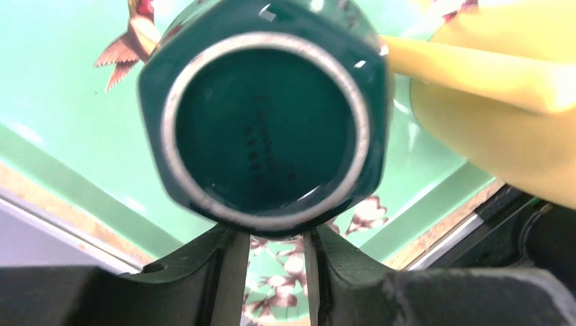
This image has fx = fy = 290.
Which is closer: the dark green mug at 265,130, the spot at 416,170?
The dark green mug at 265,130
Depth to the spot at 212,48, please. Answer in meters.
Roughly 0.068 m
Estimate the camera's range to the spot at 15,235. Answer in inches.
Roughly 9.2 in
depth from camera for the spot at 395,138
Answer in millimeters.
Roughly 184 mm
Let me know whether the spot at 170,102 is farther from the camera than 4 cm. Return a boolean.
True
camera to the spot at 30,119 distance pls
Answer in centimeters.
Roughly 18.1 cm
